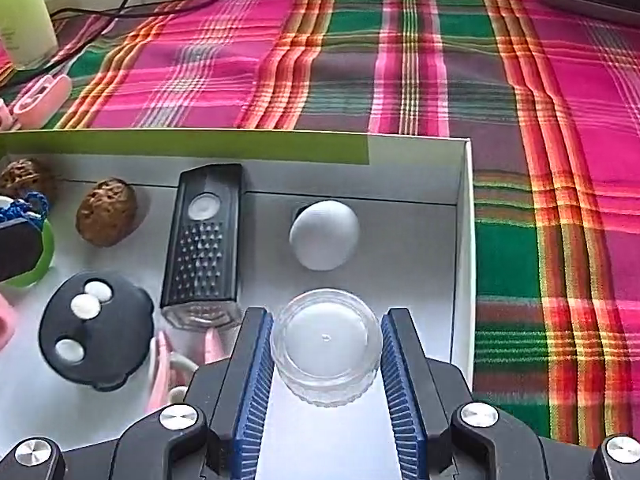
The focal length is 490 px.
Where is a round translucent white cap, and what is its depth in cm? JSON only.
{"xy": [327, 340], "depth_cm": 11.3}
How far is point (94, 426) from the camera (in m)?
0.144
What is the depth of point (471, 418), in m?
0.076
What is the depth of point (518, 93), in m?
0.235
